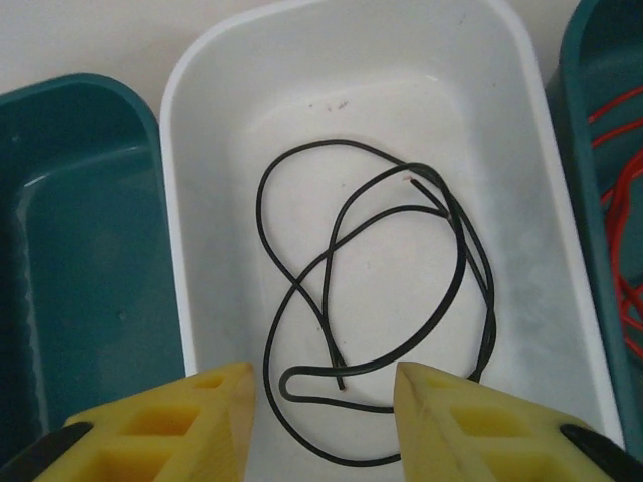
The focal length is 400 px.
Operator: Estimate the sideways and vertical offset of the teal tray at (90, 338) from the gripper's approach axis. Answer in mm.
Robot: Move 150 mm to the left and 97 mm down.
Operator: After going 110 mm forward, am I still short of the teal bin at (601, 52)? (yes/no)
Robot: yes
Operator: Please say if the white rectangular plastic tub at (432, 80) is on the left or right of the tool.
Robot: Confirmed: right.
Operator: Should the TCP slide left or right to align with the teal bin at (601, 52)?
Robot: Hmm, right.
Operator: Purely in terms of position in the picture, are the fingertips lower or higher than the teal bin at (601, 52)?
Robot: In the picture, the fingertips appear lower than the teal bin at (601, 52).
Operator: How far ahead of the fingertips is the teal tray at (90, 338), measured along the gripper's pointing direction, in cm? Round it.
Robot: Approximately 13 cm.
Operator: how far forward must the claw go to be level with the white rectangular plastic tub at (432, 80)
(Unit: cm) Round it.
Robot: I'd say 17 cm.
